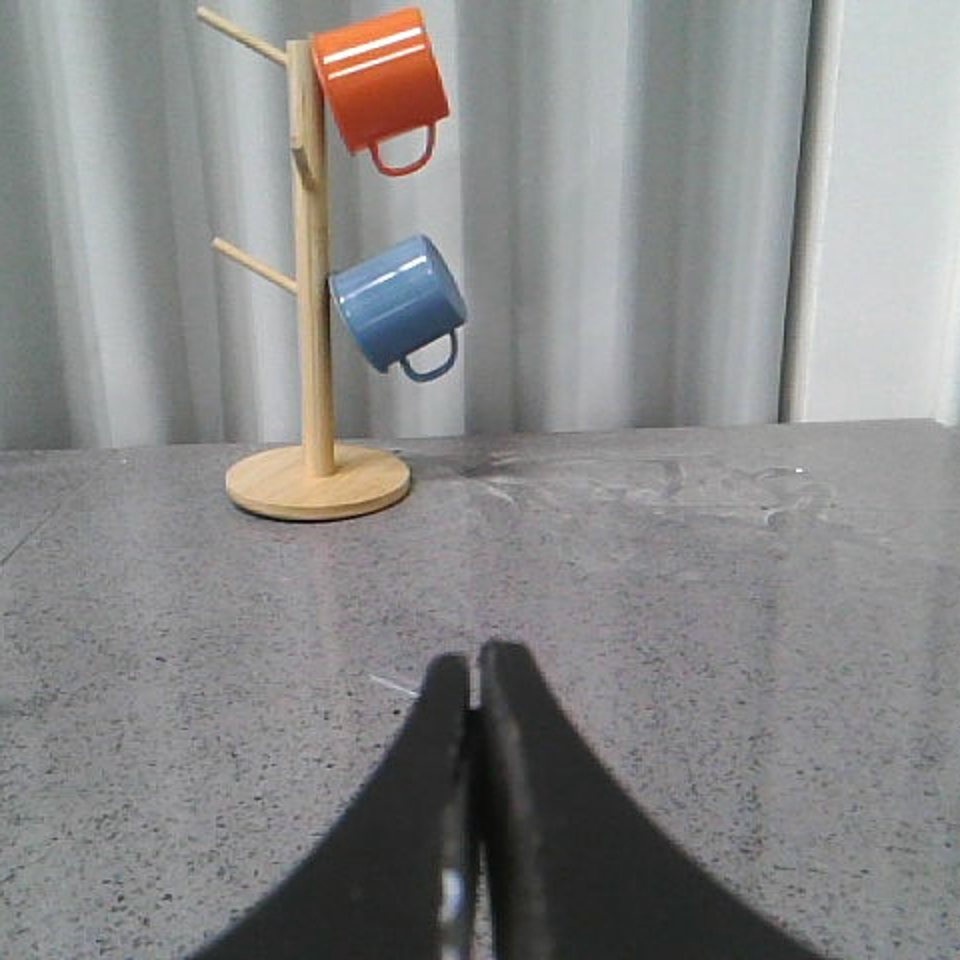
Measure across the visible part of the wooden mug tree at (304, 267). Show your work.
Real size ≈ 27.4 cm
Edges: (291, 41), (320, 518)
Size in pixels = sqrt((320 - 291)^2 + (518 - 41)^2) = 478 px
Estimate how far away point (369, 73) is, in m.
0.516
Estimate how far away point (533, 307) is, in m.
0.786
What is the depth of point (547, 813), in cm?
7.9
